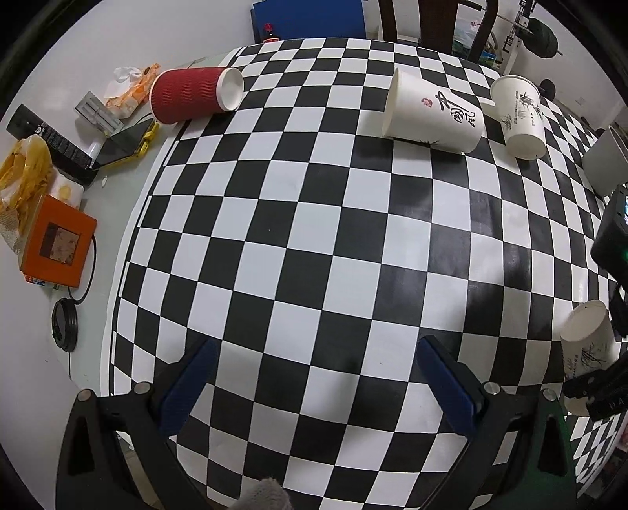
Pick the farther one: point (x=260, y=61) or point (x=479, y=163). I think point (x=260, y=61).
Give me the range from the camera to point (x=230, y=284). Maybe 19.7 centimetres.
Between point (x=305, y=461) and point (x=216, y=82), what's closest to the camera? The closer one is point (x=305, y=461).
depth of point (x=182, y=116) That's 23.5 centimetres.
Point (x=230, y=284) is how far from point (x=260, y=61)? The distance is about 35.7 centimetres.
